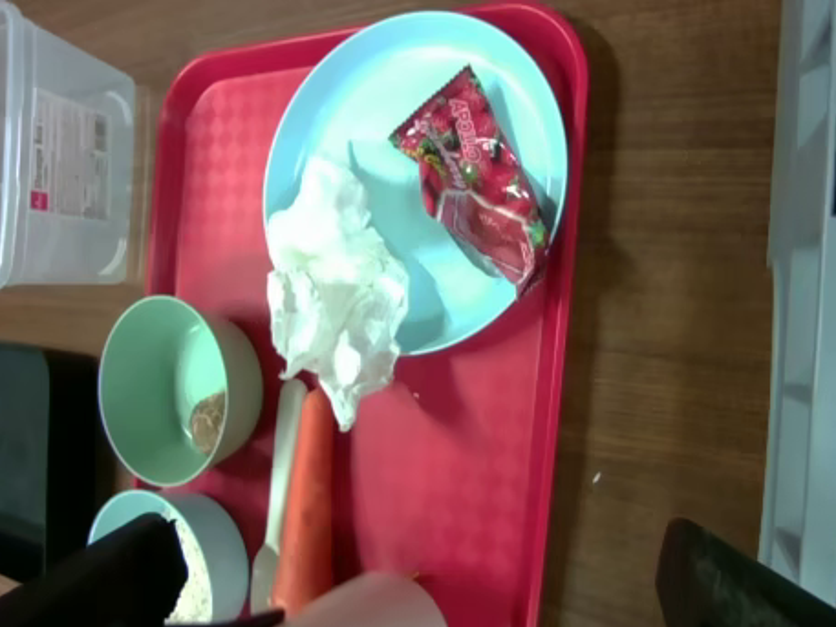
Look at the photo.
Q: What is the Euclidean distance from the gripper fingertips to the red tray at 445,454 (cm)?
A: 23.7
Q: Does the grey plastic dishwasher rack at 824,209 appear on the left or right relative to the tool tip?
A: right
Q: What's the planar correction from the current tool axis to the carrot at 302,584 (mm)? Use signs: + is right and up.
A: [-64, -203]
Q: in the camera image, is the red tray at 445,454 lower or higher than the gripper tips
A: higher
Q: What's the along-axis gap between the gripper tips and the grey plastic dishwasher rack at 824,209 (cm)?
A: 9.4
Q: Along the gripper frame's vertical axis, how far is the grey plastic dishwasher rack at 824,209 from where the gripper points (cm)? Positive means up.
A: 3.3
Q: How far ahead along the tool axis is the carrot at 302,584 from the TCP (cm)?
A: 17.4
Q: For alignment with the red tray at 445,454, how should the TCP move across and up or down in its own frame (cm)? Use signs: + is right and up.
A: [1.6, -12.9]
